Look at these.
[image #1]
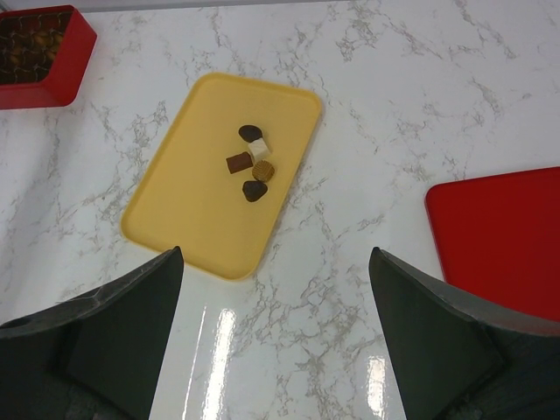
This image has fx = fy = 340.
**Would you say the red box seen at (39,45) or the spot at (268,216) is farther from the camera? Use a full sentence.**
Checking the red box seen at (39,45) against the spot at (268,216), the farther from the camera turns out to be the red box seen at (39,45).

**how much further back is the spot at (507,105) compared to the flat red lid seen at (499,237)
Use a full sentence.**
Behind the flat red lid seen at (499,237), at a greater camera distance, sits the spot at (507,105), by 68mm.

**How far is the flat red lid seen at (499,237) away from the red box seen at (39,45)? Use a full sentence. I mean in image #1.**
The vector from the flat red lid seen at (499,237) to the red box seen at (39,45) has a length of 854mm.

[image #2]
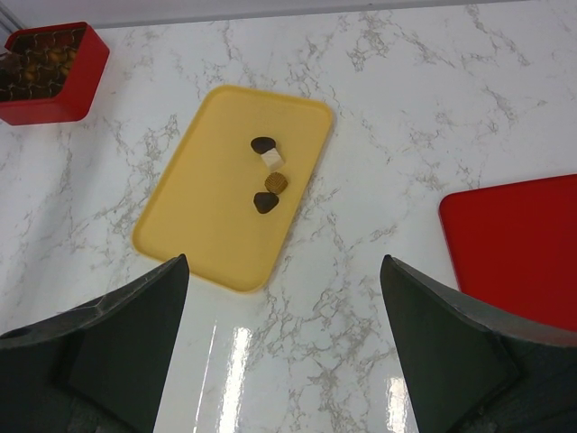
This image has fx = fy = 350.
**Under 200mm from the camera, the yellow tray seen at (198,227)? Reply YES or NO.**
NO

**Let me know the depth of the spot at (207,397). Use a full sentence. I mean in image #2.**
The scene depth at the spot at (207,397) is 416mm.

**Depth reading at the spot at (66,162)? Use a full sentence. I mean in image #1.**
Along the camera's viewing axis, the spot at (66,162) is 569mm out.

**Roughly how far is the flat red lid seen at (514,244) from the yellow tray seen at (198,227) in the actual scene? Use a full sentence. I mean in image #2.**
The flat red lid seen at (514,244) and the yellow tray seen at (198,227) sit about 403mm from each other.

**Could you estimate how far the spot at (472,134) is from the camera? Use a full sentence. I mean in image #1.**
The z-distance from the camera to the spot at (472,134) is 464mm.

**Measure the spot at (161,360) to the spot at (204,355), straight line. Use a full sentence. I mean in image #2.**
The distance of the spot at (161,360) from the spot at (204,355) is about 346mm.

